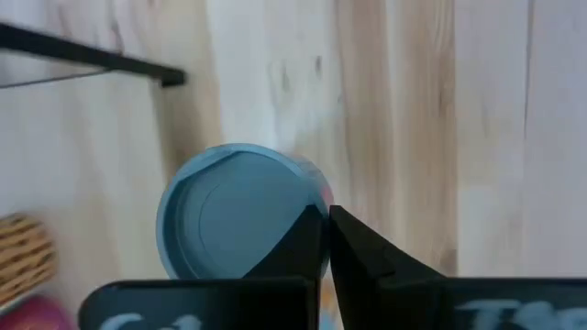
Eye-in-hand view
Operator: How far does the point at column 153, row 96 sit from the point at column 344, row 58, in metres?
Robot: Approximately 0.135 m.
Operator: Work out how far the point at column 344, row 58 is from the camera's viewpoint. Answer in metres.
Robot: Approximately 0.214 m.
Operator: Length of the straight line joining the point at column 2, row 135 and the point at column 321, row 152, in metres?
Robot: Approximately 0.241 m.
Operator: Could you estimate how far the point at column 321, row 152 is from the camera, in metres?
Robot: Approximately 0.229 m.
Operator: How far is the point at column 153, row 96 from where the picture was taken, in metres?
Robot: Approximately 0.199 m.
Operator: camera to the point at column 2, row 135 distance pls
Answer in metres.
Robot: Approximately 0.221 m.
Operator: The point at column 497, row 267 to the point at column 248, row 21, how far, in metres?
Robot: Approximately 0.263 m.
